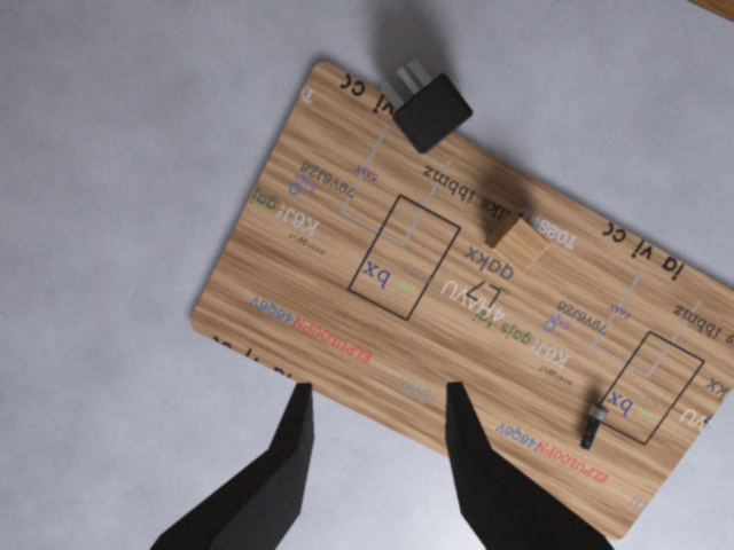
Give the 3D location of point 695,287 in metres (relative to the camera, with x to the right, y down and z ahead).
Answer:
(0.224, 0.008, 0.381)

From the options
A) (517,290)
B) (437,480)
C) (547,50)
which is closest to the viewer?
(547,50)

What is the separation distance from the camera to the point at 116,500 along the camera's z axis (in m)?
0.423

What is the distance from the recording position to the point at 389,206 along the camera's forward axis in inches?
14.60

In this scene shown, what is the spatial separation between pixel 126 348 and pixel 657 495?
40.5 centimetres

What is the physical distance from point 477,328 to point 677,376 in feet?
0.481

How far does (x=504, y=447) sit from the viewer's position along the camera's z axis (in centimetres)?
40.8

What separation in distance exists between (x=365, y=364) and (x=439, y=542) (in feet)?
0.514

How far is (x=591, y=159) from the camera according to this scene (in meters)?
0.366

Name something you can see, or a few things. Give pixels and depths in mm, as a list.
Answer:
- cube (517, 242): 349 mm
- plug (427, 108): 326 mm
- bolt (593, 424): 393 mm

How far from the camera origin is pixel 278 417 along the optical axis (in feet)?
1.337

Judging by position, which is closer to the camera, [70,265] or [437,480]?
[70,265]

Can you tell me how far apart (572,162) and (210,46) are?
0.804 feet

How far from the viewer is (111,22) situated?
1.150 feet

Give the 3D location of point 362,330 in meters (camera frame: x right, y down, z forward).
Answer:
(-0.003, 0.039, 0.389)

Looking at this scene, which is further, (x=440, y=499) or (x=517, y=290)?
(x=440, y=499)

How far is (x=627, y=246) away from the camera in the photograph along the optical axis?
375 mm

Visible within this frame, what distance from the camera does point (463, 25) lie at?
1.146ft
